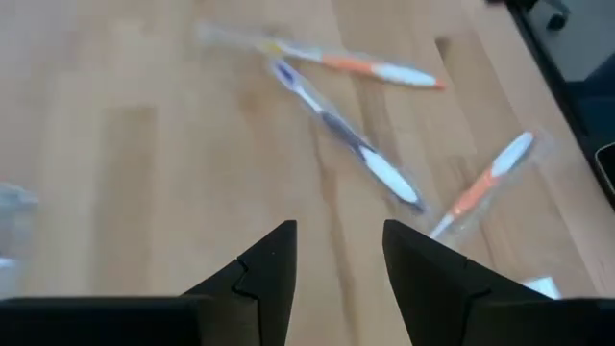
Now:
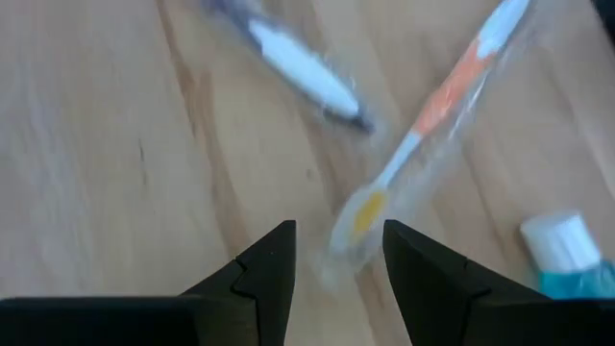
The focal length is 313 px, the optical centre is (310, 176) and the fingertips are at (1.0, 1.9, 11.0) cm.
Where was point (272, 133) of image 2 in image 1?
[369, 208]
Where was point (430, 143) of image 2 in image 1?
[458, 223]
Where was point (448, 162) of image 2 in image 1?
[469, 235]
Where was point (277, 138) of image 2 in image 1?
[371, 212]
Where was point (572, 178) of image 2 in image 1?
[556, 255]
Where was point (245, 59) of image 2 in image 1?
[356, 166]
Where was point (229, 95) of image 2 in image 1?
[346, 186]
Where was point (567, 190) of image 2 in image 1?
[552, 262]
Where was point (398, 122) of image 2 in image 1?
[439, 209]
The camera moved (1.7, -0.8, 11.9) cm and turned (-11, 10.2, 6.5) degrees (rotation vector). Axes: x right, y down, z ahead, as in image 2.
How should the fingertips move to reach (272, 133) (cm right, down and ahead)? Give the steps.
Match in image 1: (369, 208)
Lens distortion: small
Corrected for the turn = (369, 208) rotated by (11, -10.2, -6.5) degrees = (312, 144)
Disparity in x = 312 − 272 = 40 px
Pixels from centre = 312 − 310 = 2 px
Depth = (focal length × move right − pixels from centre × move ahead) ÷ disparity = (313 × 1.7 − 2 × 11.9) ÷ 40 = (532.1 − 23.8) ÷ 40 = 508.3 ÷ 40 = 12.7 cm
Right of the camera = (x − centre x) × depth ÷ focal length = (272 − 310) × 12.7 ÷ 313 = -1.5 cm
Down from the camera = (y − centre y) × depth ÷ focal length = (133 − 176) × 12.7 ÷ 313 = -1.7 cm
From the fingertips = (right, down, depth) − fingertips = (-1.5, -1.7, 12.7) − (1.0, 1.9, 11.0) = (-2.5, -3.6, 1.7) cm
Is that point where the fingertips would close? no
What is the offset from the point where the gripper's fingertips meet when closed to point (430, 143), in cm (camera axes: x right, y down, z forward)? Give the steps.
Match in image 1: (458, 223)
Lens distortion: small
Corrected for the turn = (458, 223) rotated by (11, -10.2, -6.5) degrees = (395, 149)
Disparity in x = 395 − 430 = -35 px
Pixels from centre = 395 − 310 = 85 px
Depth = (focal length × move right − pixels from centre × move ahead) ÷ disparity = (313 × 1.7 − 85 × 11.9) ÷ (-35) = (532.1 − 1011.5) ÷ (-35) = -479.4 ÷ (-35) = 13.7 cm
Right of the camera = (x − centre x) × depth ÷ focal length = (430 − 310) × 13.7 ÷ 313 = 5.3 cm
Down from the camera = (y − centre y) × depth ÷ focal length = (143 − 176) × 13.7 ÷ 313 = -1.4 cm
From the fingertips = (right, down, depth) − fingertips = (5.3, -1.4, 13.7) − (1.0, 1.9, 11.0) = (4.3, -3.3, 2.7) cm
Is that point where the fingertips would close? no
